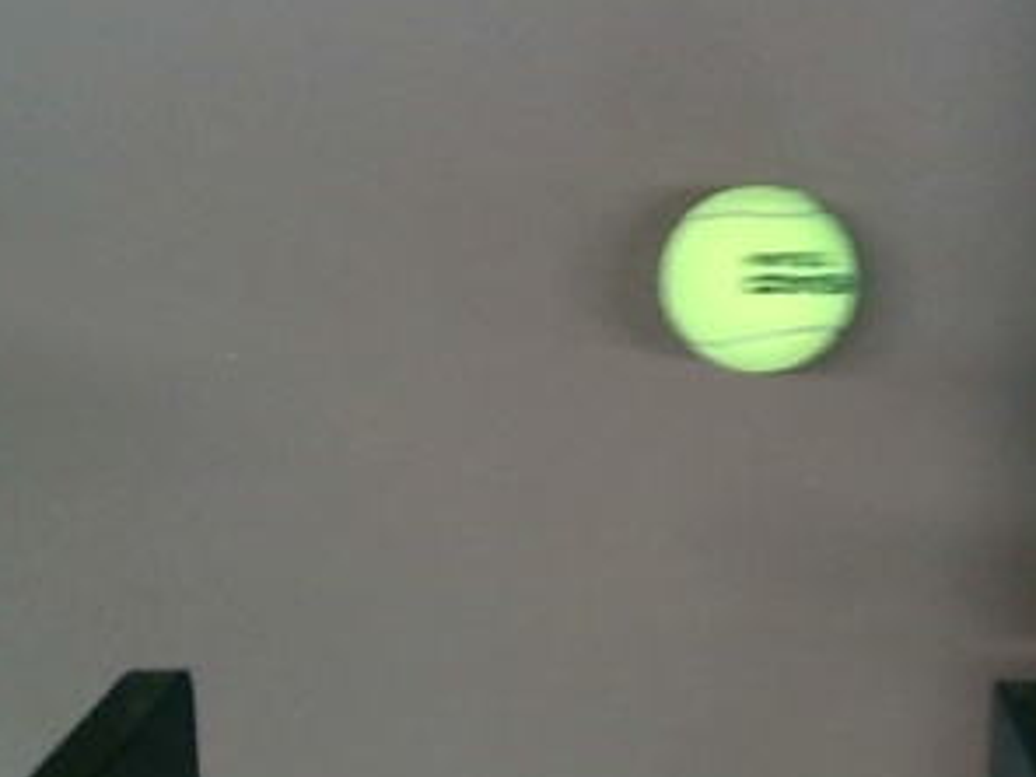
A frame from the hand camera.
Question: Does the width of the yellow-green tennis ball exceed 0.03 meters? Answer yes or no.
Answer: Yes

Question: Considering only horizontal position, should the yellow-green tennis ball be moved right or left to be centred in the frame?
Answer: Left

